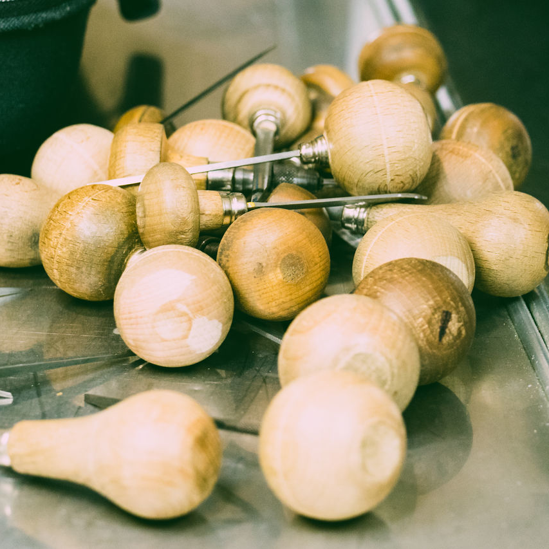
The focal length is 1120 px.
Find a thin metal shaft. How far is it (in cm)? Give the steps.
Location: (217, 84)
Opposite edges: (161, 123), (275, 44)
Span in pixels = √((275 − 161)² + (123 − 44)²) = 139 px
Real span ≈ 6.2 cm
Distance from the camera = focal length × real span / span in pixels = 1120 × 6.2 / 139 = 50.0 cm
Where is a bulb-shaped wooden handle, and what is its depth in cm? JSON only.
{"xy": [126, 452], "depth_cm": 28.1}
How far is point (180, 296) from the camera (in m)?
0.327
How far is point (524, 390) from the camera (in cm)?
33.4
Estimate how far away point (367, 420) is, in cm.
27.7
